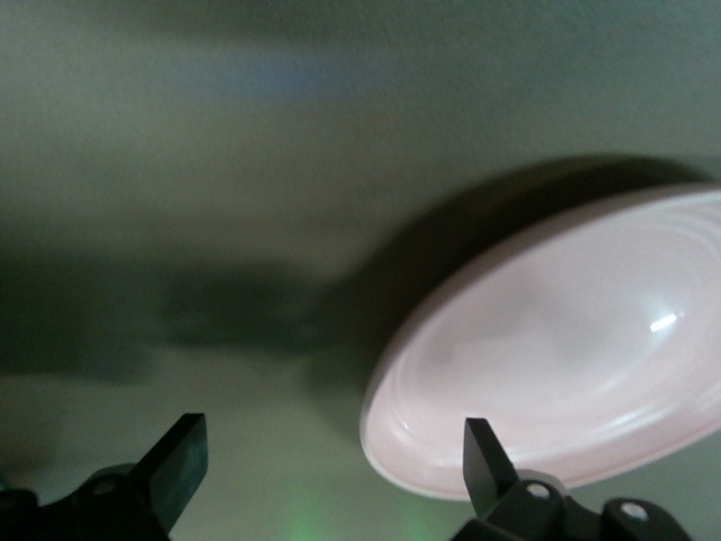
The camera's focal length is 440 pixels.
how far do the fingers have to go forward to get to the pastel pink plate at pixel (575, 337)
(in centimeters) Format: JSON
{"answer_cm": 2.8}
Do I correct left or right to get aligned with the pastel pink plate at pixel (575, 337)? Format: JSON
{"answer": "right"}
